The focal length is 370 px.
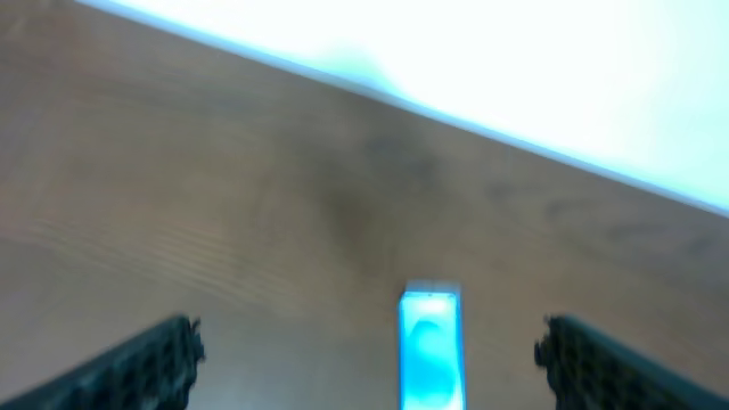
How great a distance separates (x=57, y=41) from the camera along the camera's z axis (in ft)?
1.648

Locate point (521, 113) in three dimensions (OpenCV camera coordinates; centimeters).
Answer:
(23.2, -13.9, 55.7)

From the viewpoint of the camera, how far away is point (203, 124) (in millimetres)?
493

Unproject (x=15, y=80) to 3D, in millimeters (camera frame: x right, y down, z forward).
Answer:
(-455, -162, 474)

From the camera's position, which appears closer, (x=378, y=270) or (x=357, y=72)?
(x=378, y=270)

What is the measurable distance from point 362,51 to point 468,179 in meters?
0.240

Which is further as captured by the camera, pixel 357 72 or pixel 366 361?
pixel 357 72

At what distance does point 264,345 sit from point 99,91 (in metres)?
0.399

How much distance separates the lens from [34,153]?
446 millimetres

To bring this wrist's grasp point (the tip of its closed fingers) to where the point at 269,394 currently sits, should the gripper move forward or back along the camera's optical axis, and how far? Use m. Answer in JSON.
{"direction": "forward", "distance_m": 0.302}

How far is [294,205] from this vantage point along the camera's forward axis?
1.555ft

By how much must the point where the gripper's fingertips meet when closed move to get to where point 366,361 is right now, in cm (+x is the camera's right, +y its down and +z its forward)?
(0.0, 14.6, 32.9)

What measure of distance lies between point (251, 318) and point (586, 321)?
425 millimetres

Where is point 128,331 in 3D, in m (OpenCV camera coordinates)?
(-0.259, 0.137, 0.396)

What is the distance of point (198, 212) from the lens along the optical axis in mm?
452

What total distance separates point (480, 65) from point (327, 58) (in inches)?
8.78

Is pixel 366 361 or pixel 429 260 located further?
pixel 429 260

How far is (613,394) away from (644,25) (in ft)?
1.558

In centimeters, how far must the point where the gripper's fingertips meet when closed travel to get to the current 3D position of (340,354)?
35.6

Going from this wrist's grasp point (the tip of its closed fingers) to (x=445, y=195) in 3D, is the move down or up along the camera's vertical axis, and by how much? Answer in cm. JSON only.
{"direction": "up", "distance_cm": 4.8}

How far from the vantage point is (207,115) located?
0.499m

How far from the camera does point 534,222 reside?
52.1 centimetres

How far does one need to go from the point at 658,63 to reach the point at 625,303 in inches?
12.17

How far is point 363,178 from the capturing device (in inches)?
19.79

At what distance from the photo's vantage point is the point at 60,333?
1.268 feet
